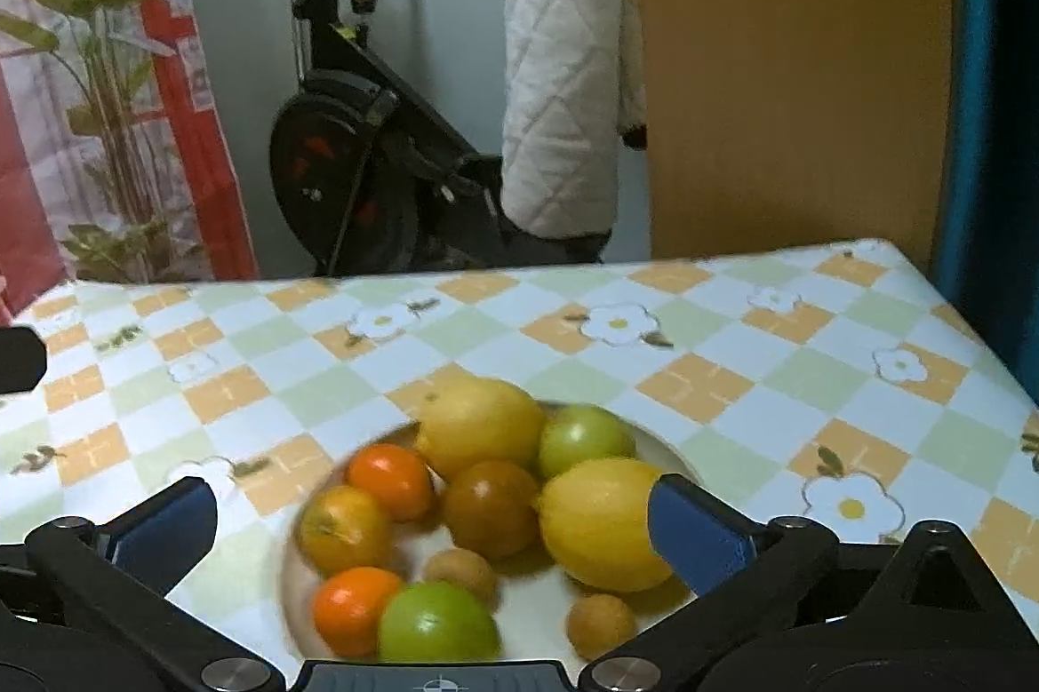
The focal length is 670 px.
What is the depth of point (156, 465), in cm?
40.2
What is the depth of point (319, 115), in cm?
137.7
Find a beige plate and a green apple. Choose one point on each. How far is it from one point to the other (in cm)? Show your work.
Beige plate: at (539, 596), depth ~ 27.1 cm
Green apple: at (579, 432), depth ~ 29.7 cm
Offset in the image plane ~ 7.2 cm
Depth offset = 29.7 - 27.1 = 2.6 cm
Distance = sqrt(offset in the image plane**2 + depth offset**2) = sqrt(7.2**2 + 2.6**2) = 7.7 cm
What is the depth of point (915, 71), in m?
0.426
